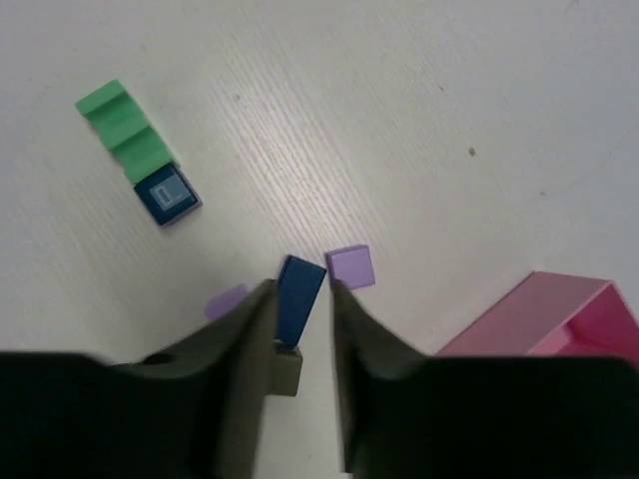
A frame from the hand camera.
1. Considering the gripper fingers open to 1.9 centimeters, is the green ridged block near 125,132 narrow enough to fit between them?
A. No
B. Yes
A
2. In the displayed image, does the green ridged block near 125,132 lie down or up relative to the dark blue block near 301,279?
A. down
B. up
B
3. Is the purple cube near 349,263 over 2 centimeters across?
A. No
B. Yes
B
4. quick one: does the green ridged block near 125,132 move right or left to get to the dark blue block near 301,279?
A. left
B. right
B
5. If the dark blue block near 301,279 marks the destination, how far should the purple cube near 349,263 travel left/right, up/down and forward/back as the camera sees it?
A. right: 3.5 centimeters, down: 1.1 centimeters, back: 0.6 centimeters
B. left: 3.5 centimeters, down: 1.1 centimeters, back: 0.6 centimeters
B
